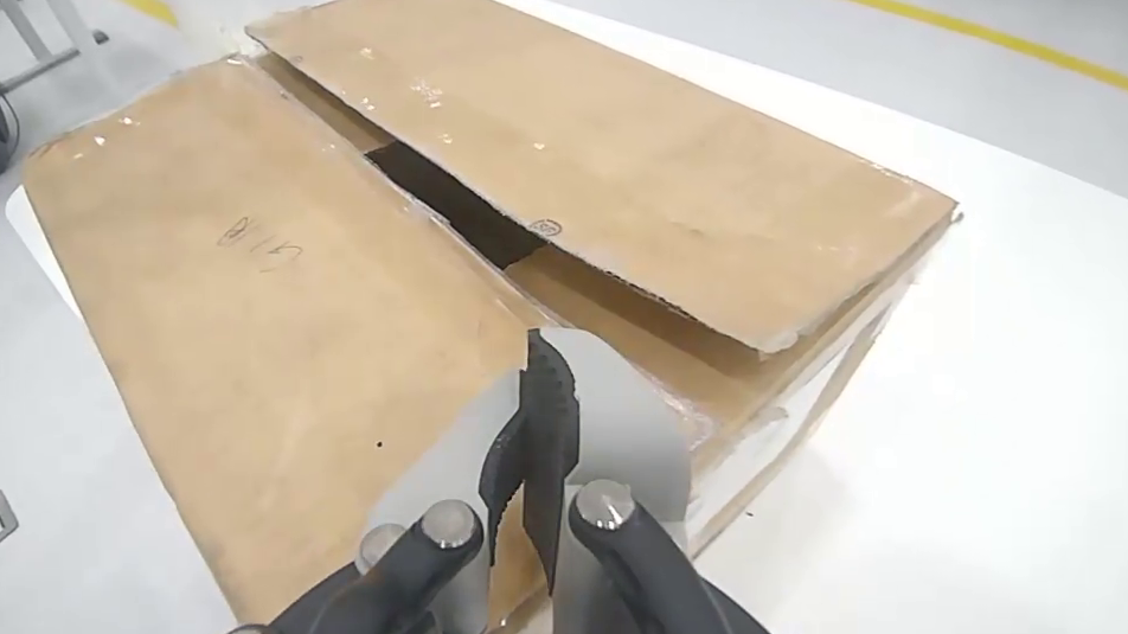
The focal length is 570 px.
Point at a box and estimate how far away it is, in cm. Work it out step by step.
Position in the image: (311, 245)
Edge pixels: (145, 442), (803, 133)
Size in the image = sqrt((803 - 145)^2 + (442 - 133)^2) = 727 px
Physical size ≈ 23.8 cm
Depth = focal length * physical size / size in the image = 570 * 23.8 / 727 = 18.7 cm
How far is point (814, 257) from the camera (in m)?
0.162
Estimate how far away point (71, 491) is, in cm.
102.7
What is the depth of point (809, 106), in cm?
48.5
